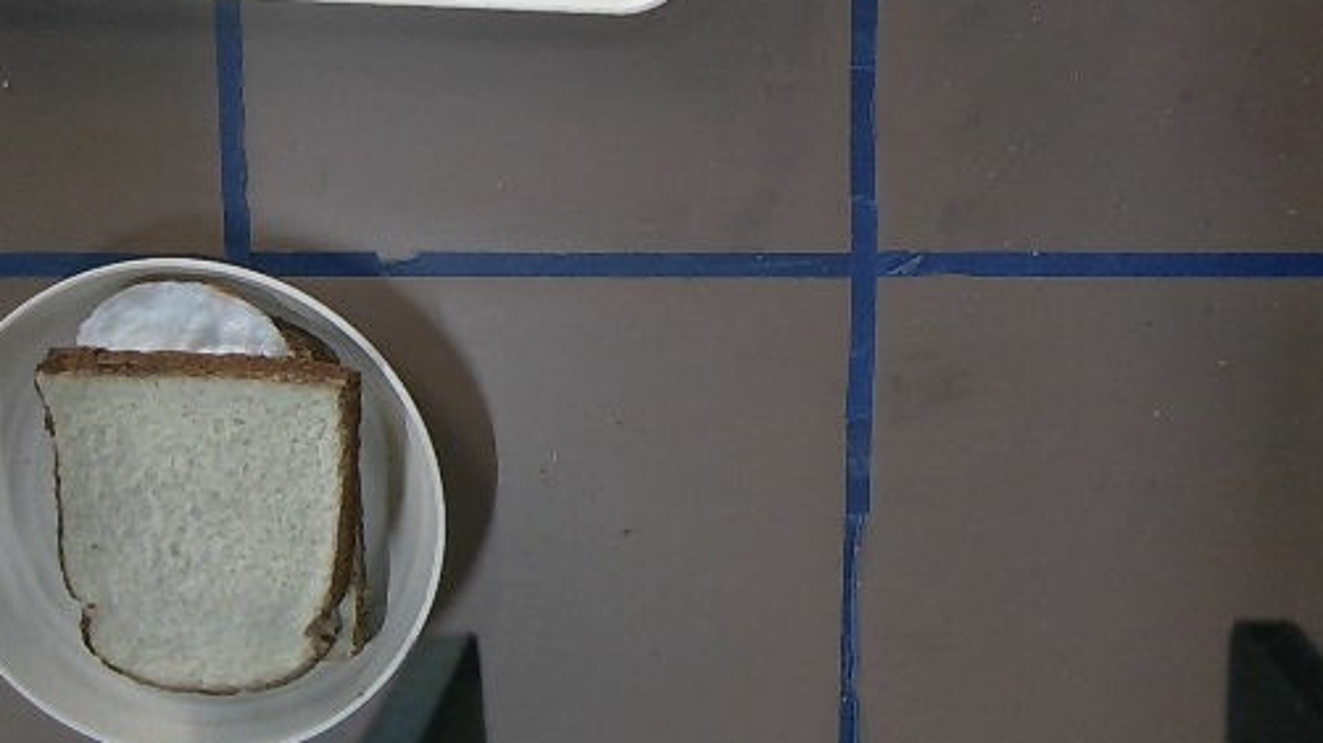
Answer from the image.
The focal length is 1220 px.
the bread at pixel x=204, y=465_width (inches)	4.3
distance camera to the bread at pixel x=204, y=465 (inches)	17.6
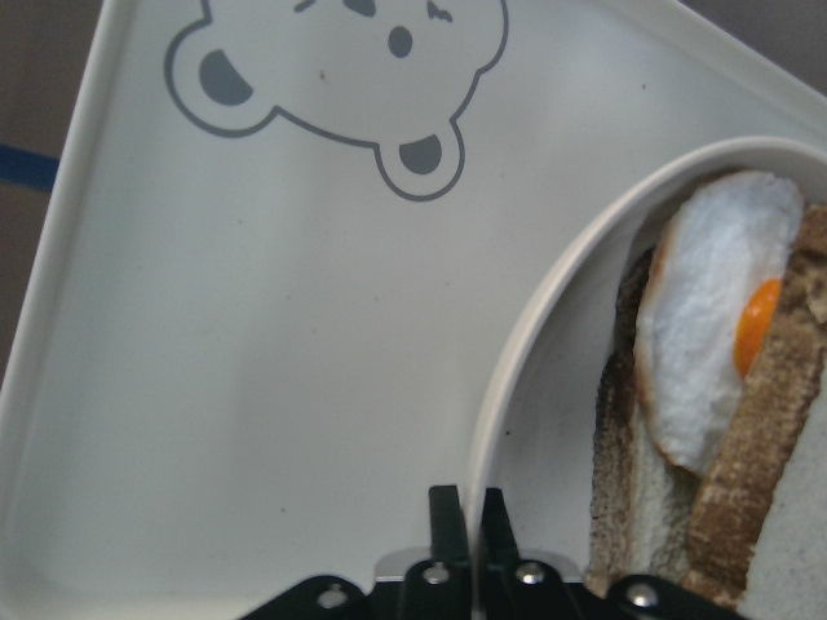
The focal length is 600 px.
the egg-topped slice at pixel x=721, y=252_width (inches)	1.3
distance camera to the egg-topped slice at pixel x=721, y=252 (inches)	6.6
